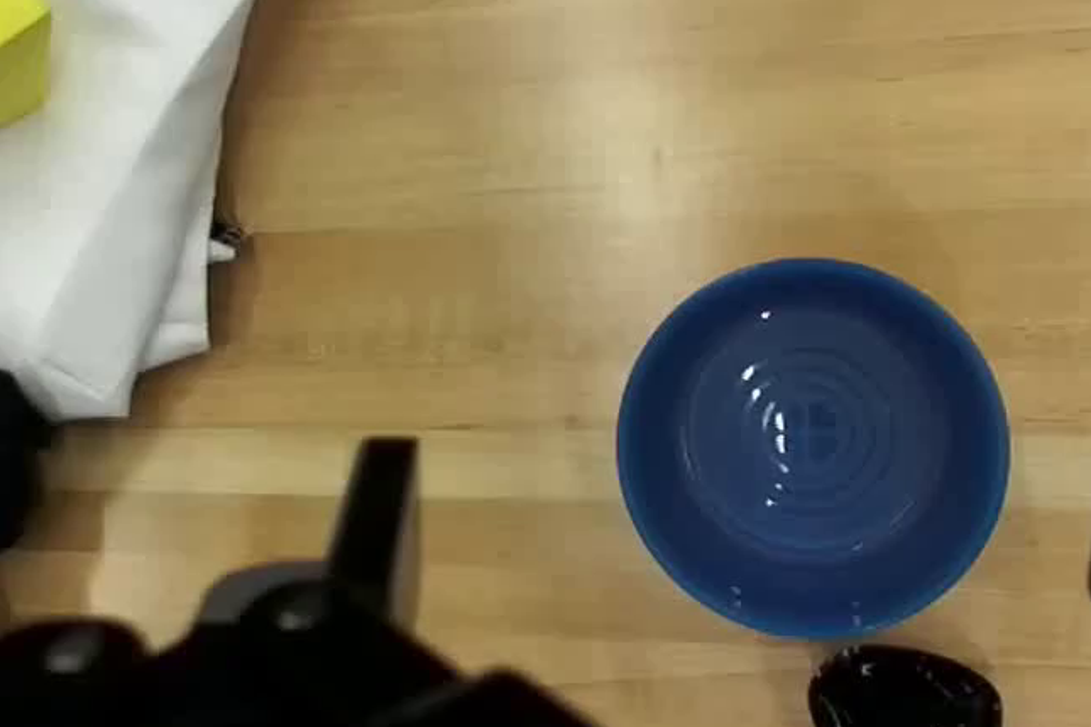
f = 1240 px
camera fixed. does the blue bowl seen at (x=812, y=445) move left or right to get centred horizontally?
left
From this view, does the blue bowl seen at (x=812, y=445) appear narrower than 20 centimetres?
yes
